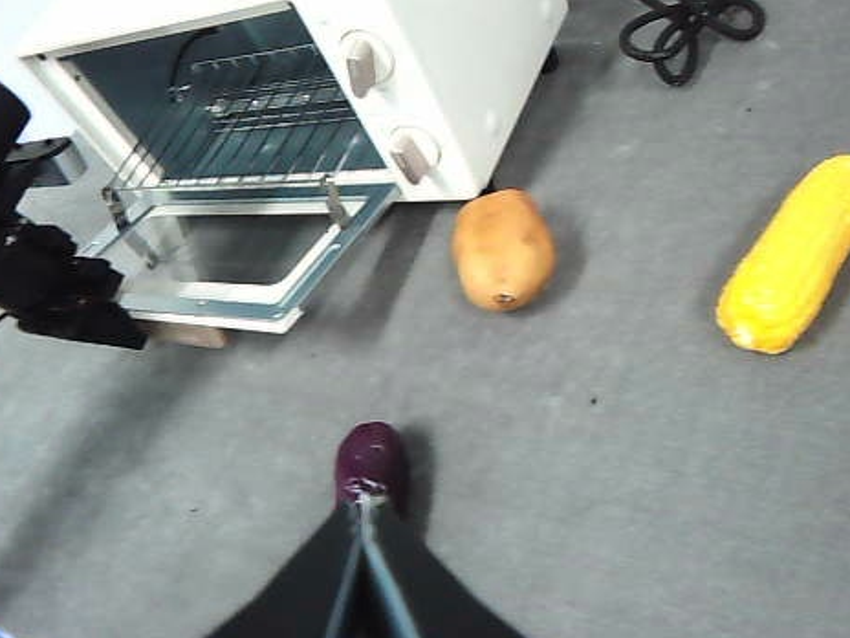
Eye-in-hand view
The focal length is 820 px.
Query: Is the yellow fruit seen at (777,290) at a distance of less than 60 cm from the tips of the gripper fingers? Answer yes or no.
Result: Yes
